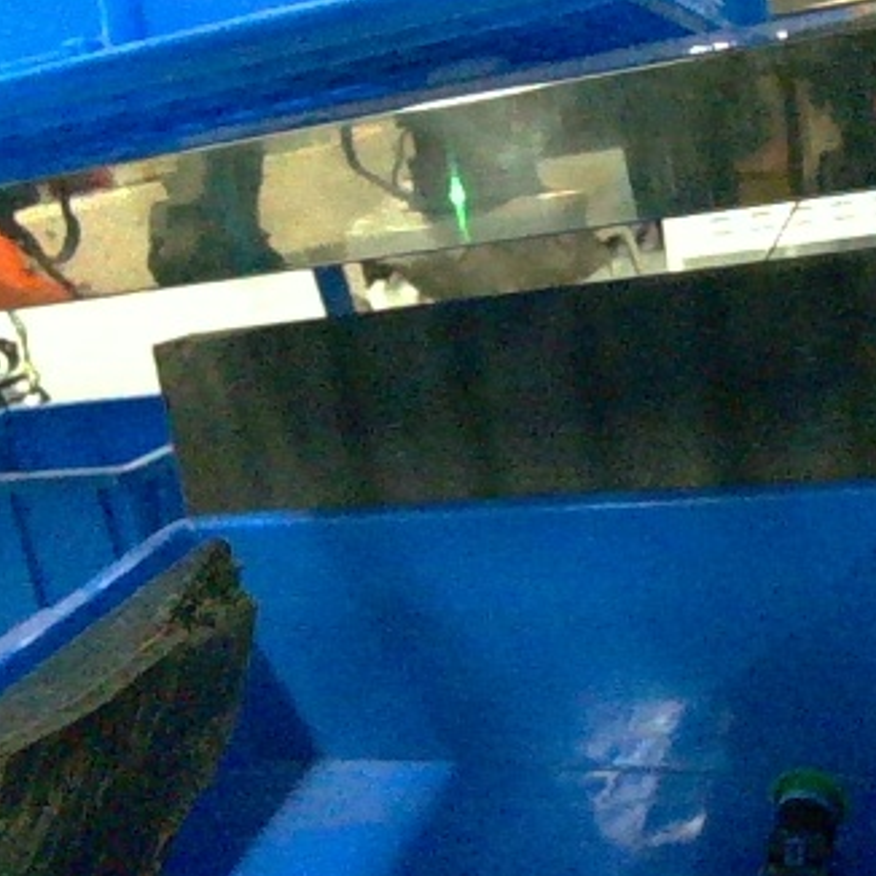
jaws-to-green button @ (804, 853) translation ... right: 8.2 cm; down: 37.4 cm; forward: 22.8 cm
